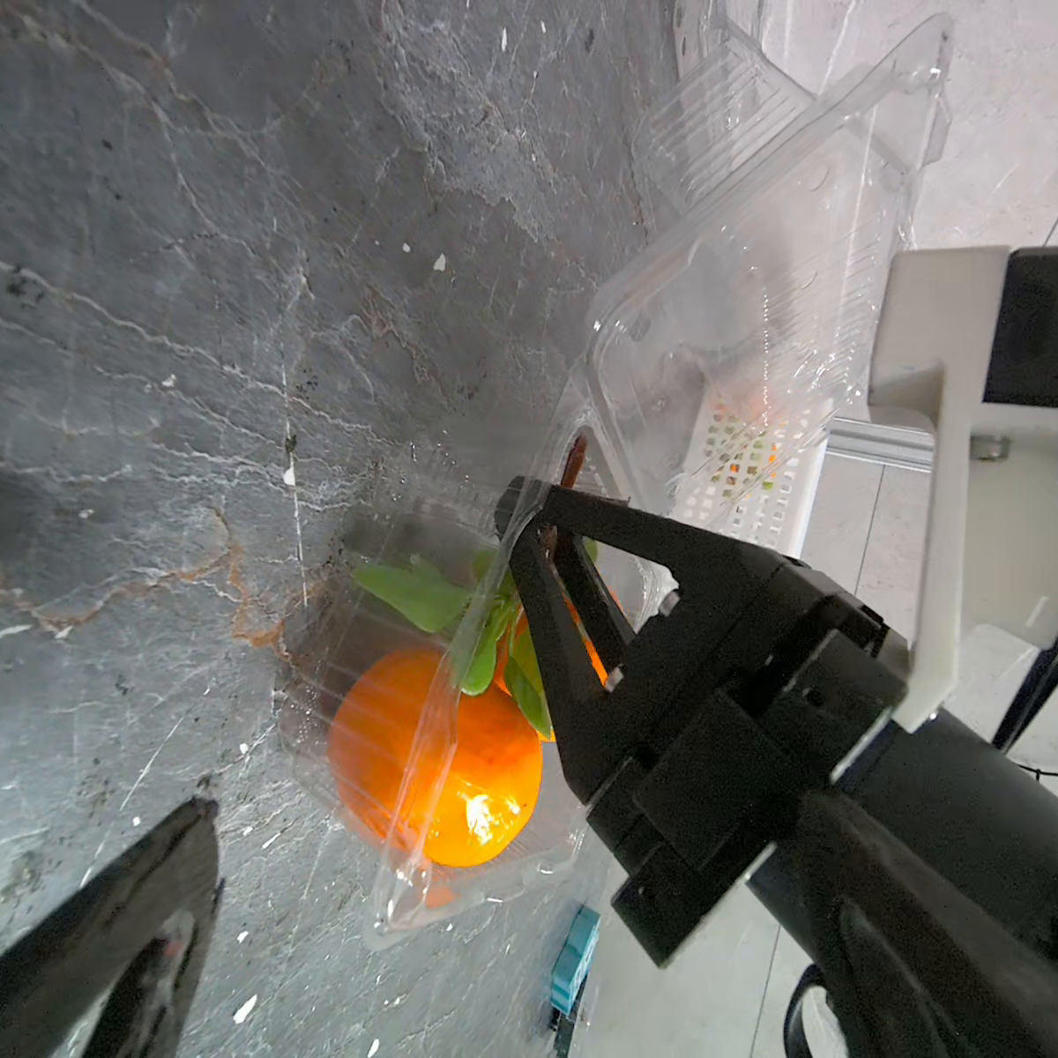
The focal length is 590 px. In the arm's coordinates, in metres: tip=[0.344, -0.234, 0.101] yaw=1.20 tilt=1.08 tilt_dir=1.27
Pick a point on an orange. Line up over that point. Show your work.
Orange: at (494, 773)
Where the gripper would land: (175, 673)
Offset right in the picture ≈ 0.049 m
Offset up in the picture ≈ -0.046 m
Picture right, in the arm's axes = (cos(yaw), sin(yaw)) = (cos(1.20), sin(1.20)) = (0.362, 0.932)
Picture up, in the arm's axes = (-sin(yaw), cos(yaw)) = (-0.932, 0.362)
Move = offset right * picture right + offset up * picture up = 0.049 * (0.362, 0.932) + (-0.046) * (-0.932, 0.362) = (0.061, 0.029) m
Goal = tip + move = (0.344, -0.234) + (0.061, 0.029) = (0.405, -0.205) m
Length of the move = sqrt(0.061^2 + 0.029^2) = 0.068 m
Lined up already (within 0.02 m)? 0.068 >= 0.02, so no
